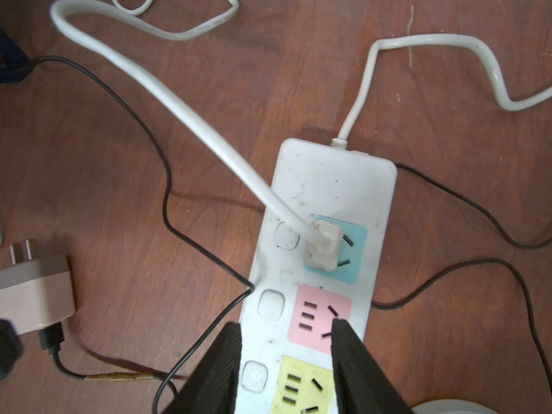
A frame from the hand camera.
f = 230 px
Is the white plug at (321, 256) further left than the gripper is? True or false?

false

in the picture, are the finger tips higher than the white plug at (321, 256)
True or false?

false

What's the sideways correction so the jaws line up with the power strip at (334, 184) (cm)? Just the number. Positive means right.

2.6

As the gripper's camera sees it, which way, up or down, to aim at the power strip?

up

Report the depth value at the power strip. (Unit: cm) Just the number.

14.9

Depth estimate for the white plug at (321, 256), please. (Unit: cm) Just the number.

13.8

